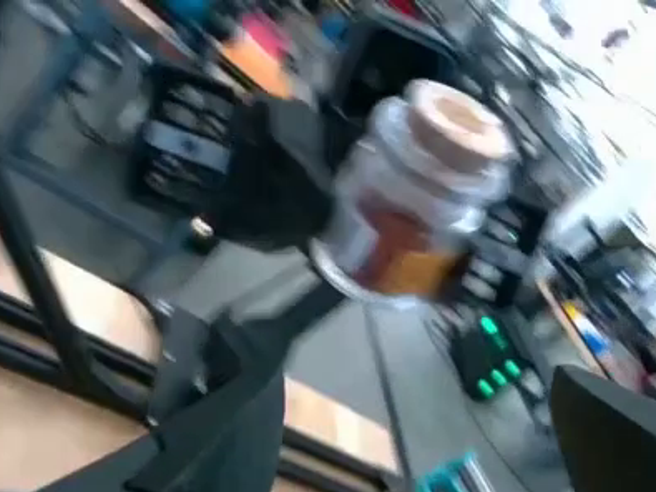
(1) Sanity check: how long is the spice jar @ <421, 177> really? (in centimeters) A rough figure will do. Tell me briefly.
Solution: It's about 7 cm long.
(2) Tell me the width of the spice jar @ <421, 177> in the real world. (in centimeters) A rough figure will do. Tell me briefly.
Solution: Just about 4 cm.
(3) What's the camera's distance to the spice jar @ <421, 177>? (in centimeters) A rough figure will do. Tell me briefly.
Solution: Roughly 14 cm from the viewpoint.
